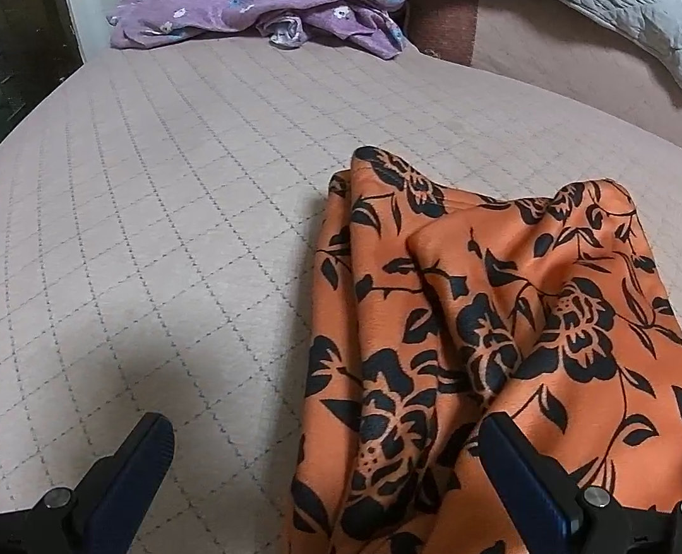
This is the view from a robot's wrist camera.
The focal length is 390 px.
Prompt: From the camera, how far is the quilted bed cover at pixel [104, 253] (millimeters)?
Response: About 239mm

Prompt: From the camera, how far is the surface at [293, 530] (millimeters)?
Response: About 119mm

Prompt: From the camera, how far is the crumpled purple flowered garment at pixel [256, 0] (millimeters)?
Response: About 431mm

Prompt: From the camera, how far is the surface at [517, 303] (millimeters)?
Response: About 178mm

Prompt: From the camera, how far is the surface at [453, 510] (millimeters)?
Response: About 112mm

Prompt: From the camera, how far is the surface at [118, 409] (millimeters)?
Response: About 174mm

